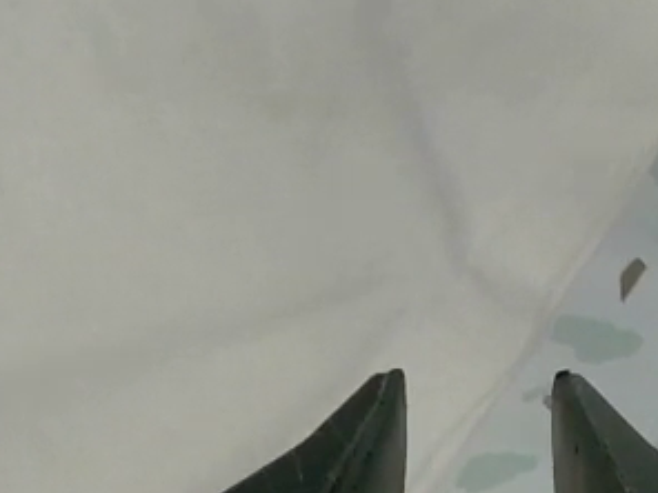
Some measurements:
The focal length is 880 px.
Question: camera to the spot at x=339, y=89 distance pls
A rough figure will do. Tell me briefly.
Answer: Approximately 20 cm.

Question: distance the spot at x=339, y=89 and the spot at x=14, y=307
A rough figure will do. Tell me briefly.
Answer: Somewhere around 10 cm.

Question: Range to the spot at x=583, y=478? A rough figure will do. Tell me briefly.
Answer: Around 10 cm.

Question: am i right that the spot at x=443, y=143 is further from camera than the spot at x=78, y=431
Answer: No

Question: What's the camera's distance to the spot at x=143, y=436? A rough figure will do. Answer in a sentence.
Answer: It's roughly 24 cm from the lens.

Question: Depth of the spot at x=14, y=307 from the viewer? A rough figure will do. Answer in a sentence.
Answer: It's 22 cm away.

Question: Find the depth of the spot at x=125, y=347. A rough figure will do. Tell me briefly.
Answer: Roughly 23 cm.

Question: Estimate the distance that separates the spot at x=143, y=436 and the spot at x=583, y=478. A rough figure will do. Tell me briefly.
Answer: About 17 cm, straight-line.

